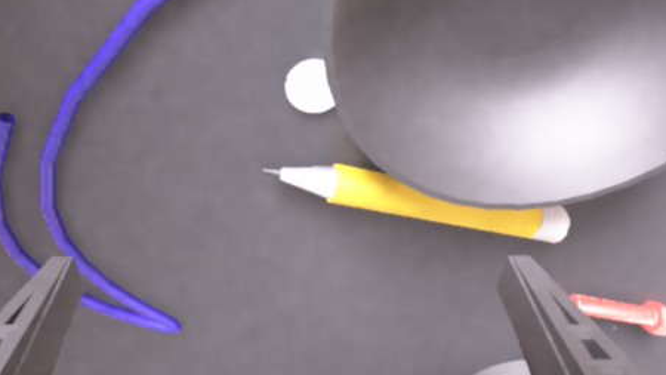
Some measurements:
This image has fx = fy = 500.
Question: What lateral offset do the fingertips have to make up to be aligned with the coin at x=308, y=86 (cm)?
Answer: 0.8cm right

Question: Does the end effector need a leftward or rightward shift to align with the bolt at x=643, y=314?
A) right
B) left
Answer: A

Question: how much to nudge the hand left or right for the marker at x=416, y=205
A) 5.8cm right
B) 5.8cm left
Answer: A

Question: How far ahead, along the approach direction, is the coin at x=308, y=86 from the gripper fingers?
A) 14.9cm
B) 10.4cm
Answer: B

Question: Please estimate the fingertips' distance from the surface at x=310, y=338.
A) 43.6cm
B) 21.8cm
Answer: B

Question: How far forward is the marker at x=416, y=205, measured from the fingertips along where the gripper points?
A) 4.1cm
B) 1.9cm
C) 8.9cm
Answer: C

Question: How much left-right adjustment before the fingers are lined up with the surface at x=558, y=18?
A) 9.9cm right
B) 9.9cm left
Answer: A

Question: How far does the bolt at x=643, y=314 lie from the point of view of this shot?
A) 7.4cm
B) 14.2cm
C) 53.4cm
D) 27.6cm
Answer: D

